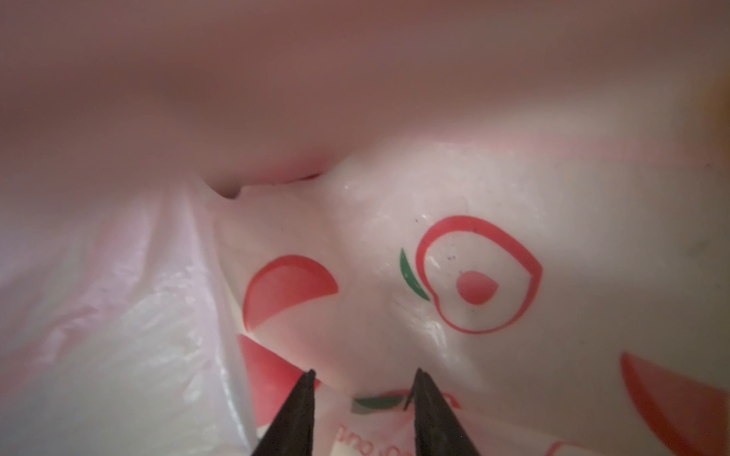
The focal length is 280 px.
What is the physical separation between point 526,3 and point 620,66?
4.9 centimetres

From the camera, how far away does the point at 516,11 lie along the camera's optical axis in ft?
0.428

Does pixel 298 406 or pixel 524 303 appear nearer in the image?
pixel 298 406

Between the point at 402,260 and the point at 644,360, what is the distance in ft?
0.308

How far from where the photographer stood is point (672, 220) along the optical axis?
100mm

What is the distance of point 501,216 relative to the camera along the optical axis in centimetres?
12.0

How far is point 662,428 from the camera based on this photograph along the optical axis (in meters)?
0.097

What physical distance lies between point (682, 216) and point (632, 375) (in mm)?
56

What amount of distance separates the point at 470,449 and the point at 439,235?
3.14 inches

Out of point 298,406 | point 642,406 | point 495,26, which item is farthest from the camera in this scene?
point 495,26

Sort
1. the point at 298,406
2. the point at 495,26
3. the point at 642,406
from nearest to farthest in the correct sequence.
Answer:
the point at 298,406
the point at 642,406
the point at 495,26

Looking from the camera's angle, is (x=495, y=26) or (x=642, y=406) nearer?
(x=642, y=406)

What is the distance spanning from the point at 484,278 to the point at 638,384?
0.198 feet

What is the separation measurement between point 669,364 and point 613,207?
5.4 centimetres

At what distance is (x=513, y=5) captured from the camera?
0.131m

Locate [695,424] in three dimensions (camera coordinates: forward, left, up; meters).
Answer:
(0.094, -0.111, -0.062)

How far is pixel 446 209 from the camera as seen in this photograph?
129mm

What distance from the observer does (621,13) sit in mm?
115

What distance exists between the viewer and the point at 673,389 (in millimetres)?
97

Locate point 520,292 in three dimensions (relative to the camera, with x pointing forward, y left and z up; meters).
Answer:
(0.116, -0.064, -0.025)

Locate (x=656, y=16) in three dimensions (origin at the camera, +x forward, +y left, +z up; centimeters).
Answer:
(11.1, -11.6, 7.9)

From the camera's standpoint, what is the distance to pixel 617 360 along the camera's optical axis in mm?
103
